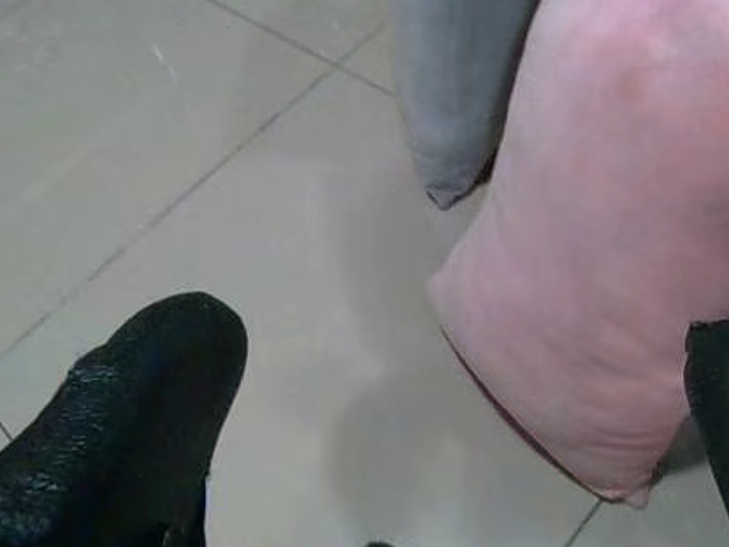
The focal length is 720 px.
Which one is less deep in the scene, the spot at pixel 617,180 or the spot at pixel 64,190? -> the spot at pixel 617,180
So how far away from us is the spot at pixel 123,159 in this picture? -> 0.902 m
Is the separation between the spot at pixel 311,417 and the camera under 0.28 m? -> no
Which is nearest the camera out of the spot at pixel 410,197 and the spot at pixel 610,273? -> the spot at pixel 610,273
So how far away from us is the spot at pixel 390,484 in this picture? -> 0.639 m
Not the pixel distance, the real one: how far is the spot at pixel 410,197 from the spot at pixel 123,159? -> 0.368 m
